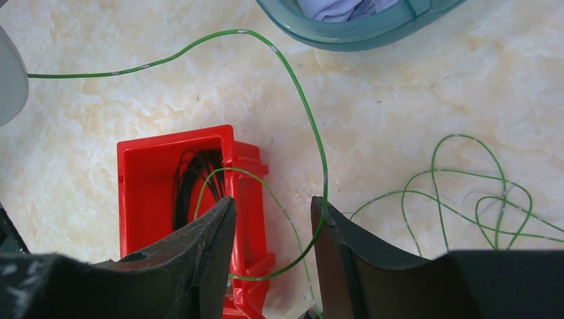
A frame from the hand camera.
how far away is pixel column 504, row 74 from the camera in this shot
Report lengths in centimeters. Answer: Close to 23.7 cm.
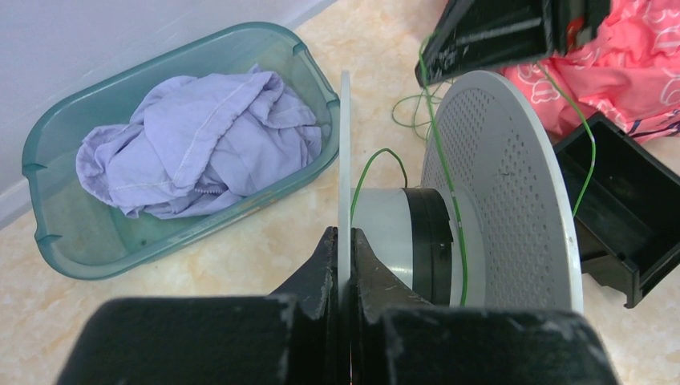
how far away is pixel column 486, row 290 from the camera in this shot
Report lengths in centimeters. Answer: Close to 14.8 cm.
